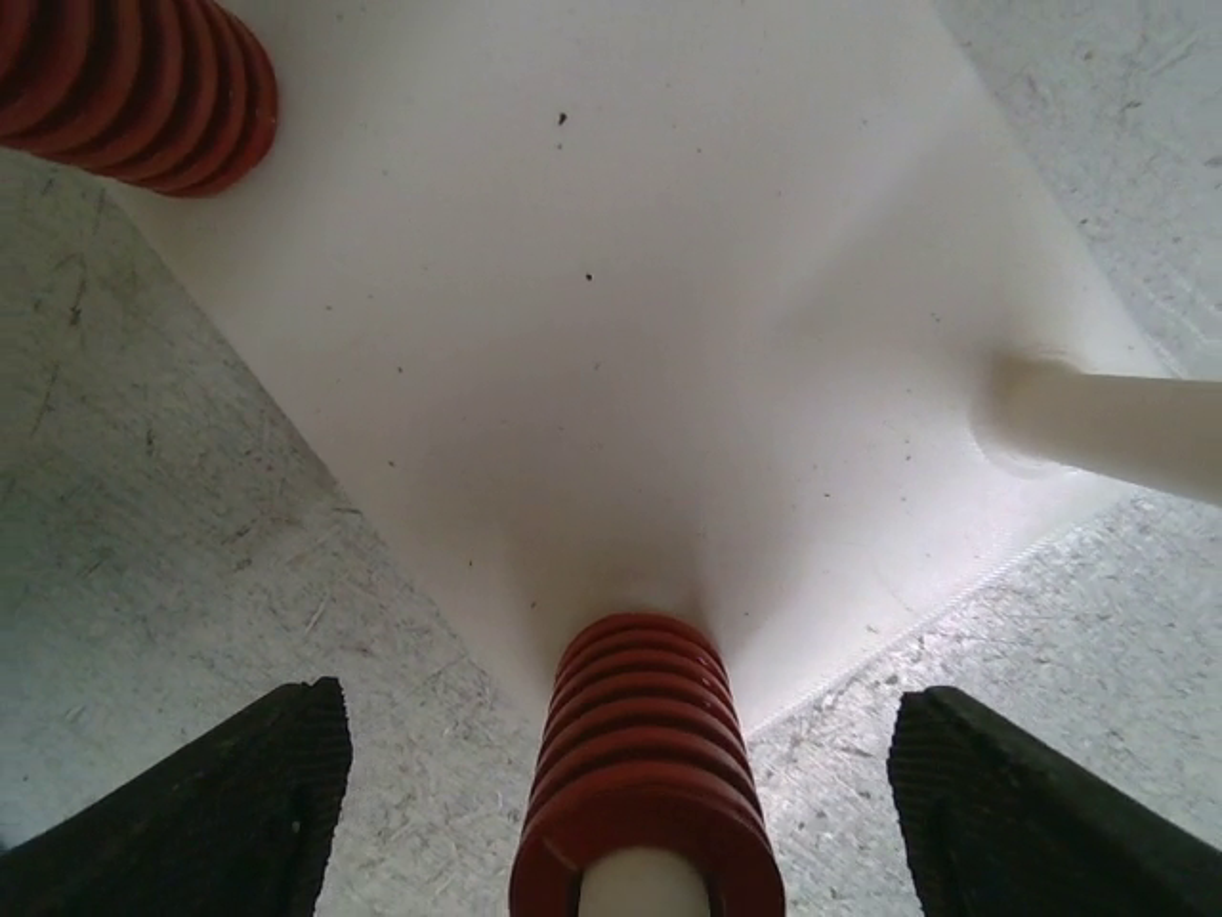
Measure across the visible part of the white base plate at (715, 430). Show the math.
Real size ≈ 13.3 cm
Edge pixels: (334, 472), (963, 59)
Size in pixels = sqrt((963 - 334)^2 + (472 - 59)^2) = 752 px
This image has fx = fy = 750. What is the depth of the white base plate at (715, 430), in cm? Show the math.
Depth = focal length * real size / size in pixels = 750 * 13.3 / 752 = 13.3 cm
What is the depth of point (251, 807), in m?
0.072
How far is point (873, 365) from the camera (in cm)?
13.2
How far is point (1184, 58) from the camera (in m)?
0.124
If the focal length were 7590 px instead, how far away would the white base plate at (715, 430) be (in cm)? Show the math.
Depth = focal length * real size / size in pixels = 7590 * 13.3 / 752 = 134.2 cm
